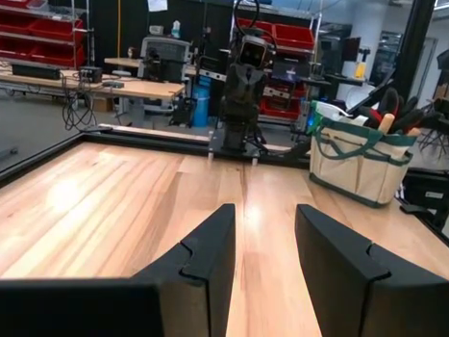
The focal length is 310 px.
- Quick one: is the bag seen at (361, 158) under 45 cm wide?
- Yes
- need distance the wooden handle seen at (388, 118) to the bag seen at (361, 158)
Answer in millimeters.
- Roughly 84 mm
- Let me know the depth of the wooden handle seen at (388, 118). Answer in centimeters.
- Roughly 54.7 cm
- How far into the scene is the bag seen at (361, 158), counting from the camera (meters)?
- Roughly 0.582 m
